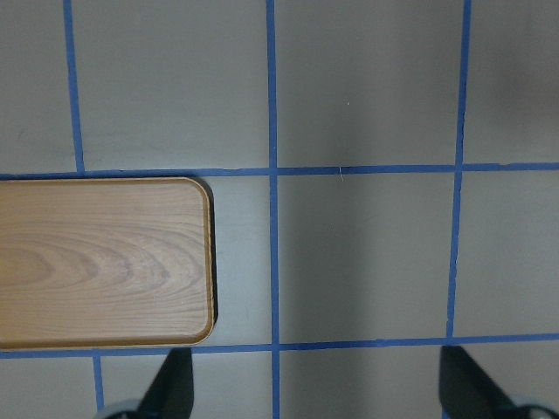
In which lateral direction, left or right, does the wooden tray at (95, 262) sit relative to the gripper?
Left!
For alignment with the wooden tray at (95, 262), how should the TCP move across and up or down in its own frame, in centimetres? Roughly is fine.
Shift 26 cm left and 5 cm down.
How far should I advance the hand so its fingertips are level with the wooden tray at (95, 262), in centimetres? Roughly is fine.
Around 36 cm to go.
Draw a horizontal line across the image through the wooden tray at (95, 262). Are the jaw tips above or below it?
The jaw tips appear below the wooden tray at (95, 262) in the image.
